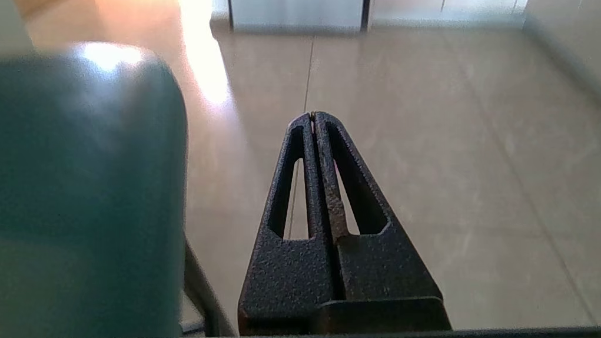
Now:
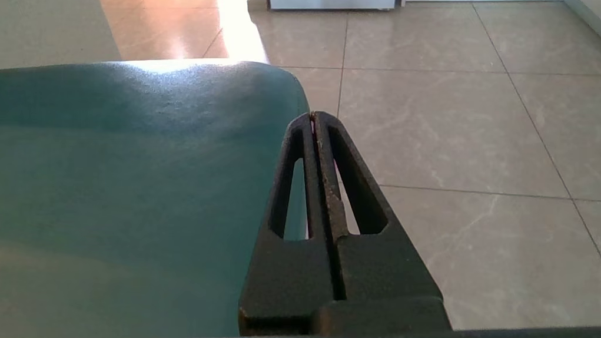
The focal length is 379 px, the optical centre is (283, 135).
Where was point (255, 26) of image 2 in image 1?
[217, 44]
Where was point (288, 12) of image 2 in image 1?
[252, 31]
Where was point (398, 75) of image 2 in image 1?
[364, 99]
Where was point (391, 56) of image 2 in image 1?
[357, 78]
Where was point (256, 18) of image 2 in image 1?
[219, 35]
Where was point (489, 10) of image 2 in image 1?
[455, 34]
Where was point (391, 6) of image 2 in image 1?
[357, 26]
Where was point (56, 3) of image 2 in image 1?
out of view
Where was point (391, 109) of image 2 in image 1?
[357, 135]
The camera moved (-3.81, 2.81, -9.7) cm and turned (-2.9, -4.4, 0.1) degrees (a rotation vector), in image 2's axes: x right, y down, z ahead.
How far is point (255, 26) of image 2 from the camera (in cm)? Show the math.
Same point in image 1: (217, 44)
Lens distortion: small
Without the rotation = (217, 44) rotated by (2.9, 4.4, -0.1) degrees = (246, 25)
Disparity in x = 246 − 255 = -9 px, too small to triangulate
Depth by eye ≈ 179.9 cm
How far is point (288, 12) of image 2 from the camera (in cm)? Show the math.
Same point in image 1: (252, 31)
Lens distortion: small
Without the rotation = (252, 31) rotated by (2.9, 4.4, -0.1) degrees = (281, 10)
Disparity in x = 281 − 288 = -7 px, too small to triangulate
Depth by eye ≈ 189.5 cm
